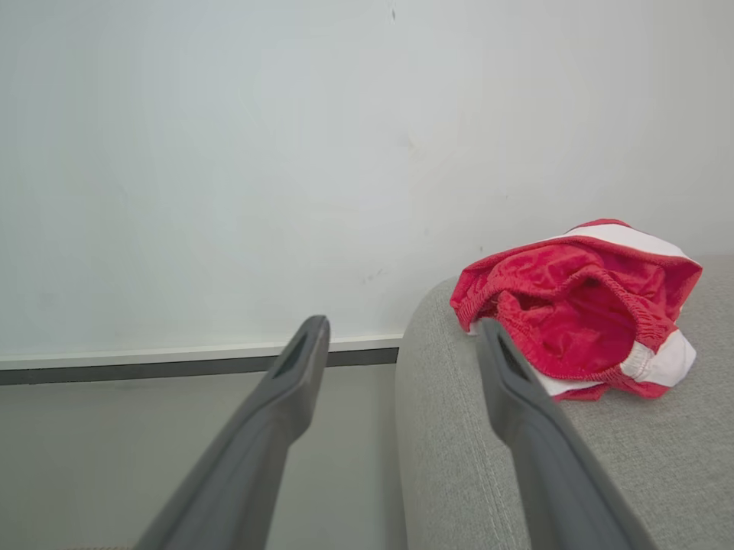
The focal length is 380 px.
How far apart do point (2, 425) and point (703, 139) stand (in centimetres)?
129.3

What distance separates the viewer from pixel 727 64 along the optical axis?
496 millimetres

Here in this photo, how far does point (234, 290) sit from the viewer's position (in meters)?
0.683

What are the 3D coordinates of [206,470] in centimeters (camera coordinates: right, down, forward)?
(-2.7, 3.3, 6.2)

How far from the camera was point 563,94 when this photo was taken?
0.529 m

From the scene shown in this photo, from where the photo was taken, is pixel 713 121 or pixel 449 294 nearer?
pixel 449 294

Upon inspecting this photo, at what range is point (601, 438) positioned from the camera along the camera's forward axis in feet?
0.650

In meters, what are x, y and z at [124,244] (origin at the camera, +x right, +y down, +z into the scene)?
(-0.389, -0.047, 0.638)

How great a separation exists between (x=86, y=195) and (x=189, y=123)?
7.98 inches

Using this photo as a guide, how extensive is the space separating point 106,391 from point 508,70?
35.20 inches

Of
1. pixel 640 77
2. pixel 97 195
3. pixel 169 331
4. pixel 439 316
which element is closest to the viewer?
pixel 439 316

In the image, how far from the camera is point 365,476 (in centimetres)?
55.3

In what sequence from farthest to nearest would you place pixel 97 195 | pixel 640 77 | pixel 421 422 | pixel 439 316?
pixel 97 195 → pixel 640 77 → pixel 439 316 → pixel 421 422

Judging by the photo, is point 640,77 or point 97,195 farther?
point 97,195

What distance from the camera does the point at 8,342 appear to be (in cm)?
72.4

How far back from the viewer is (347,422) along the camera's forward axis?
64.5 cm

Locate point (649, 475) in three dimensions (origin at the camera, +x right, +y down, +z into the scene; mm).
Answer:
(151, 107, 173)

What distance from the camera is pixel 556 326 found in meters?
0.246

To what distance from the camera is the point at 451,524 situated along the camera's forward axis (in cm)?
21.5

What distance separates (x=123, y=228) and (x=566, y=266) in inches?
25.42

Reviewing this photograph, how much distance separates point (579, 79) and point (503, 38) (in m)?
0.127

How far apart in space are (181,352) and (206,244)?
0.237 meters

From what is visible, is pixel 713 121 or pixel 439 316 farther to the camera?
pixel 713 121
